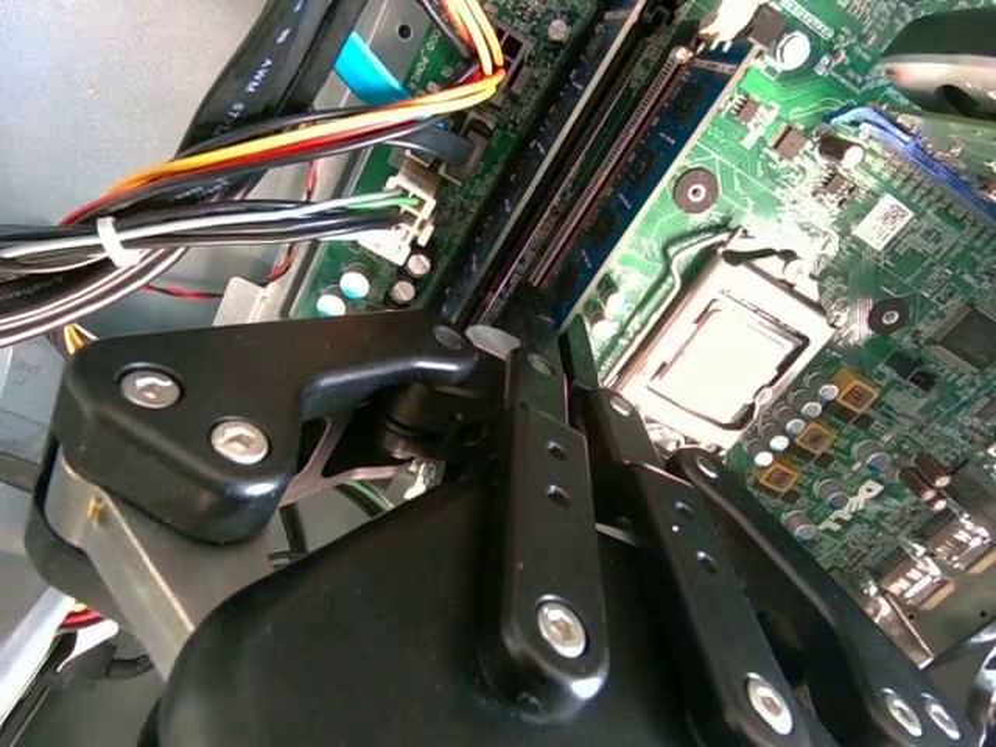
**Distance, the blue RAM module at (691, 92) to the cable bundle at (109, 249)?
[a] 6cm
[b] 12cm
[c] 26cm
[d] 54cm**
b

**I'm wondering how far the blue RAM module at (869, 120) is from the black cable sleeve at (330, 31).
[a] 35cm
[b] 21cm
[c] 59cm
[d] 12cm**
d

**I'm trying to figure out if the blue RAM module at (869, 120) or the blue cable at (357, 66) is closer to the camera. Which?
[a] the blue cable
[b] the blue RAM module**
a

